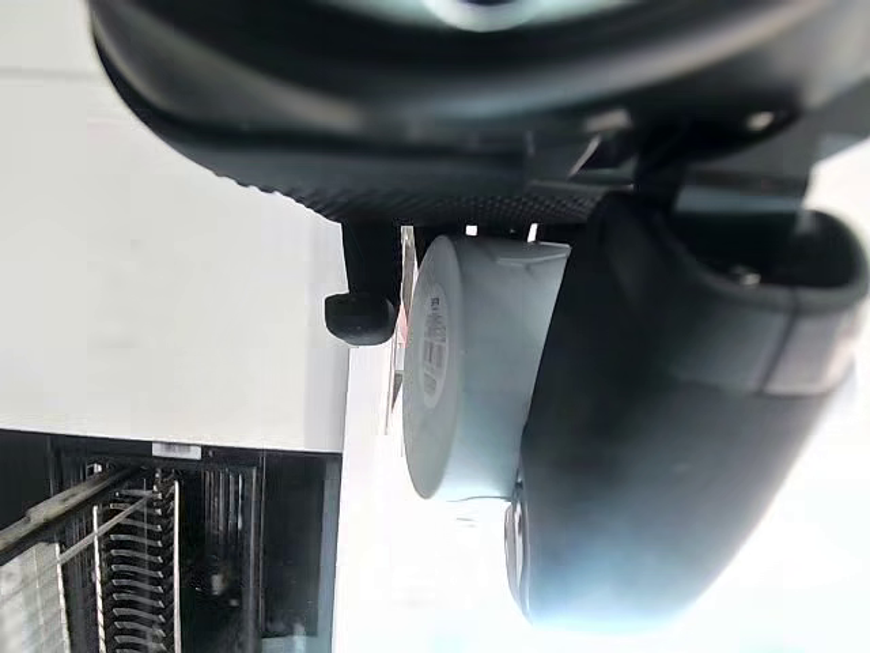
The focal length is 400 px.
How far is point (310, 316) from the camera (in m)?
0.524
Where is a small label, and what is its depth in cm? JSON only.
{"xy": [432, 353], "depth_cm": 9.7}
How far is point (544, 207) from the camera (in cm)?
7.8
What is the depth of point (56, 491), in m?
0.530
